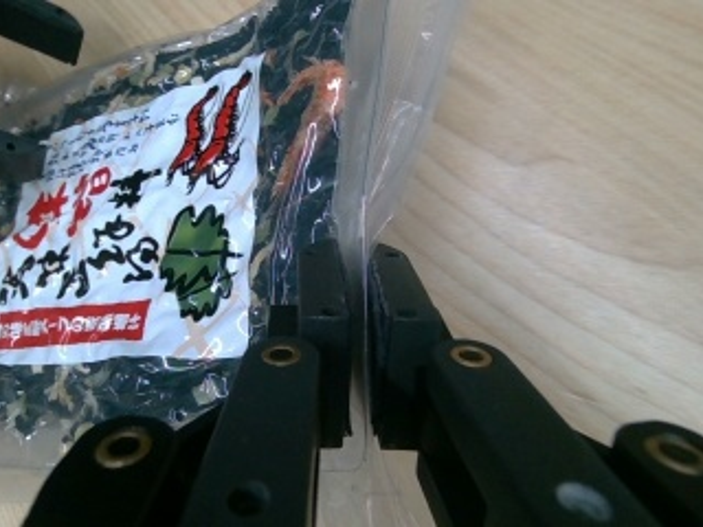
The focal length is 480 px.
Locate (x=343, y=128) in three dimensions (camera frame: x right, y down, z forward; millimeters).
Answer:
(-2, -35, 124)

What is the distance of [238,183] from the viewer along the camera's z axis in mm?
130

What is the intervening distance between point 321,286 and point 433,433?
0.031m

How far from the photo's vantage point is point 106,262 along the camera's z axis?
0.465 ft

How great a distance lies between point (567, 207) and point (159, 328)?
0.420 ft

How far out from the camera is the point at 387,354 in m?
0.078

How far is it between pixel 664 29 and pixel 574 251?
8.6 cm

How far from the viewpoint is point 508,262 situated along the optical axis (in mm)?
152

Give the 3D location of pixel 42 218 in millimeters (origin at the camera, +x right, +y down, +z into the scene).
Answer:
(-113, -17, 165)

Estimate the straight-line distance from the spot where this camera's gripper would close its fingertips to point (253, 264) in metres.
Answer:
0.026

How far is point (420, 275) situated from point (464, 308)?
17 millimetres

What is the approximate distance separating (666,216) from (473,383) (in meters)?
0.115

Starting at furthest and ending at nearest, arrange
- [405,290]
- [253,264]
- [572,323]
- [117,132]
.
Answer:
[117,132], [572,323], [253,264], [405,290]

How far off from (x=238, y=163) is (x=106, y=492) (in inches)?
3.93

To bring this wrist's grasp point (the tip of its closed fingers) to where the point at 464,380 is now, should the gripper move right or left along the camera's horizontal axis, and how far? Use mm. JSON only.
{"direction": "right", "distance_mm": 17}

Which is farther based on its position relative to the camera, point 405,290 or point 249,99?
point 249,99

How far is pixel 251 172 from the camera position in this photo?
0.129 m

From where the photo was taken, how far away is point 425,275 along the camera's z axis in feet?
0.511

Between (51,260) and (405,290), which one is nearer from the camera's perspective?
(405,290)

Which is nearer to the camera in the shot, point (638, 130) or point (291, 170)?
point (291, 170)

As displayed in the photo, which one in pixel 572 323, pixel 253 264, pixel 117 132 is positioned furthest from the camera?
pixel 117 132

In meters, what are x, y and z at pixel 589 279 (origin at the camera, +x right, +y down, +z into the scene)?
(0.069, 0.005, 0.146)

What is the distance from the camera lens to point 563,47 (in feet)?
0.572

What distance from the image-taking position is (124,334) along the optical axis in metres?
0.130

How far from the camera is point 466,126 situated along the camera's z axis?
0.171m

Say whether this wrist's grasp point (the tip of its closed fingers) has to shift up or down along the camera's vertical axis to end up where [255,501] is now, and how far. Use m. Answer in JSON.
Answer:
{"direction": "down", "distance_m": 0.018}

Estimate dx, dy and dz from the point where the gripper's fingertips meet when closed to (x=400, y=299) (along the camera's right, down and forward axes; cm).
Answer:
(1.0, 0.0, -3.0)
